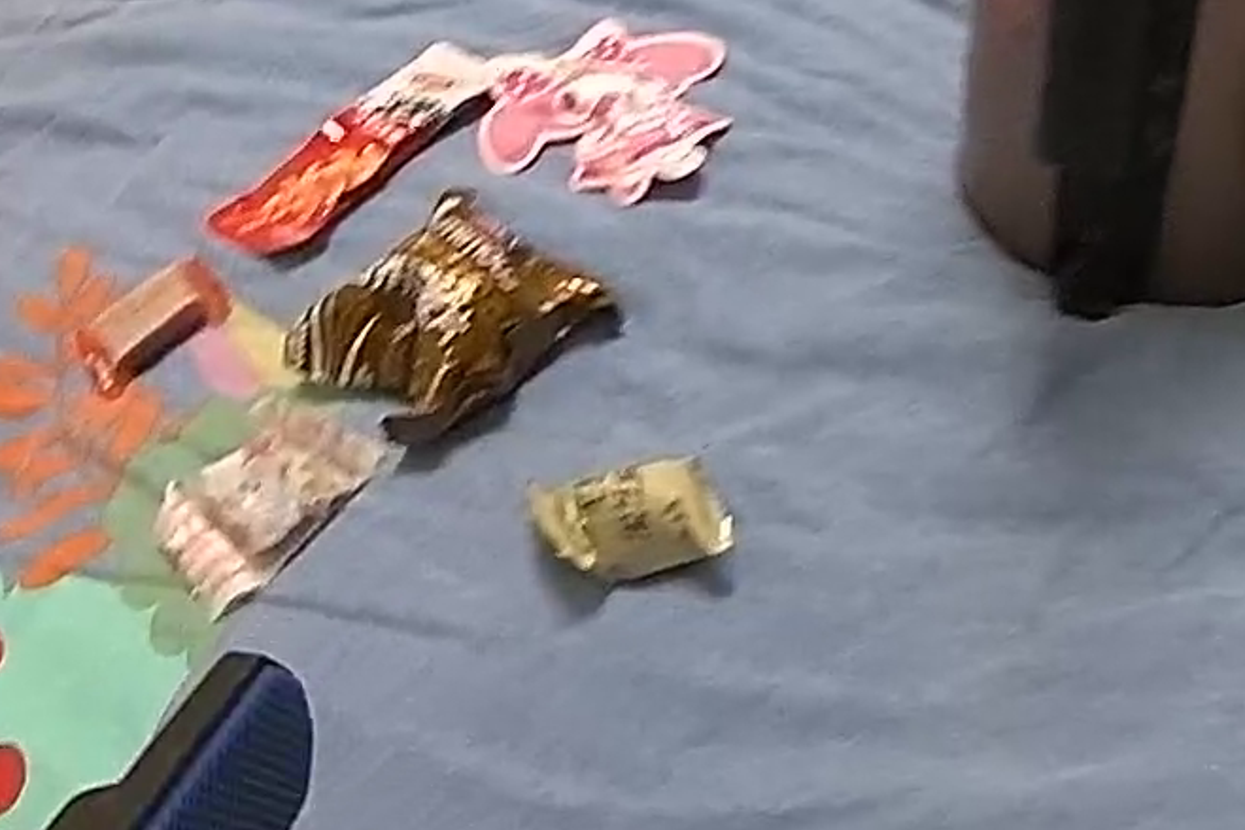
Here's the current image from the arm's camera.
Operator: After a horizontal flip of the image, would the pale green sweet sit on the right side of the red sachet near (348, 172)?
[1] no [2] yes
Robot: 1
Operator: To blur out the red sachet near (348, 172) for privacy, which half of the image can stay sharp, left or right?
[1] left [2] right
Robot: 2
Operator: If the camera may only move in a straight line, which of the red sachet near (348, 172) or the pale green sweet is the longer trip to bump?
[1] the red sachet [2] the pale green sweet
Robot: 1
